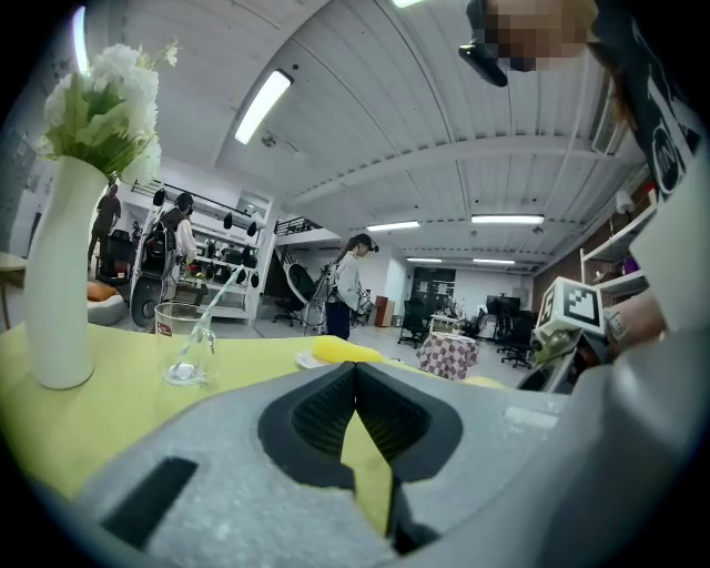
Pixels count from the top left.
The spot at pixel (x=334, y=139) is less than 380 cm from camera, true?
yes
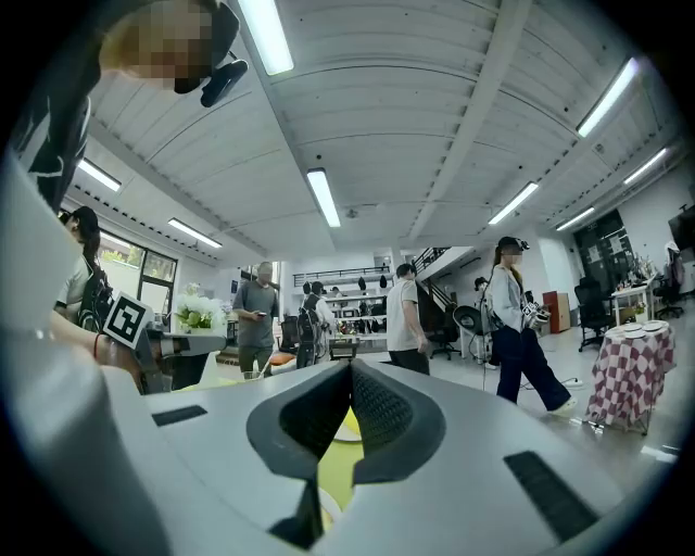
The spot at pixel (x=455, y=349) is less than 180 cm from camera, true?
no
